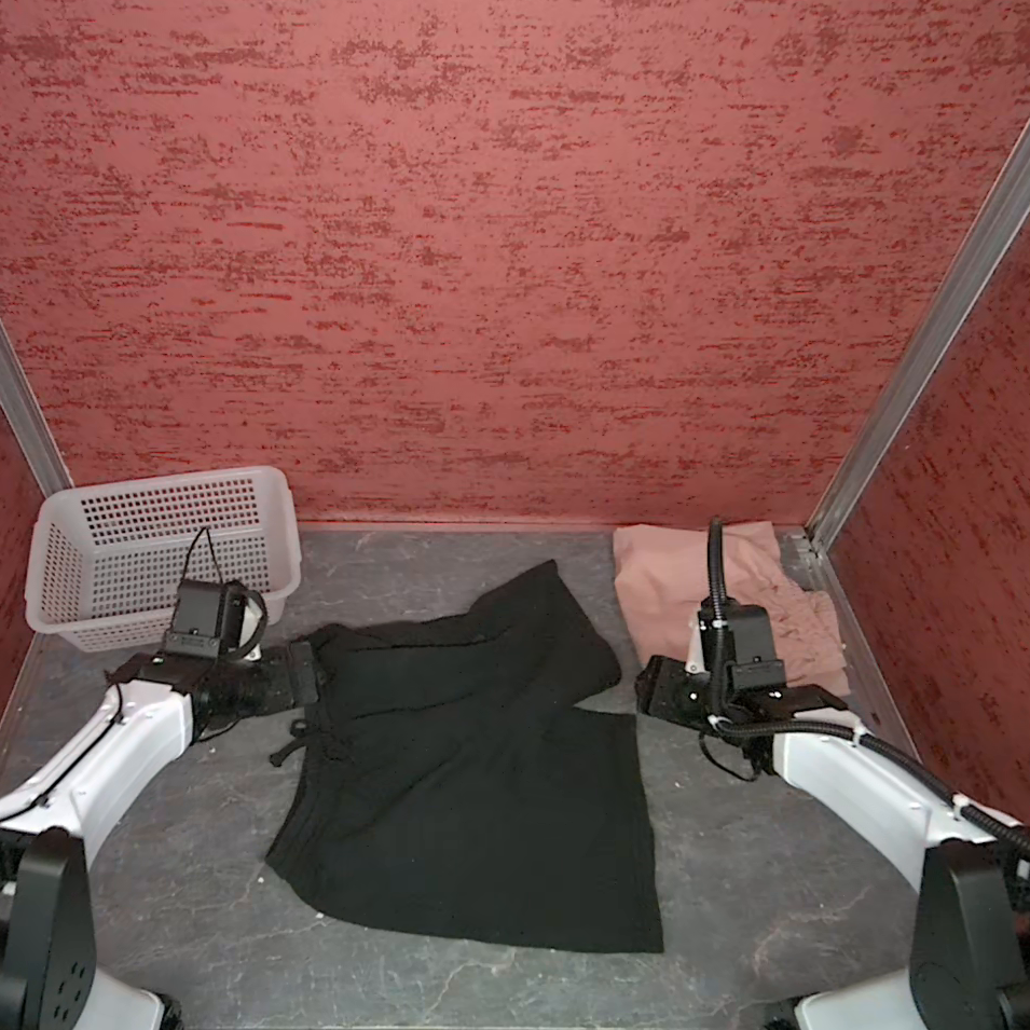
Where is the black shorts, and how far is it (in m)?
(466, 770), 0.952 m
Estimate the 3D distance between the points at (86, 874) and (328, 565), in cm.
76.2
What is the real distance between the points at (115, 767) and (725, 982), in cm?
66.8
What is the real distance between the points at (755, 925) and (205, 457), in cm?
94.5
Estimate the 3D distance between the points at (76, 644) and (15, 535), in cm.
20.1
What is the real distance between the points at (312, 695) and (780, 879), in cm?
57.5
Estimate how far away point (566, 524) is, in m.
1.269
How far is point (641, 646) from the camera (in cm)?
108.8
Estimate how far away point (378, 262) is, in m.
0.923
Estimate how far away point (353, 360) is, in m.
1.033
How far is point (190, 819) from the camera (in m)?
0.928
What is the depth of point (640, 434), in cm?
112.8
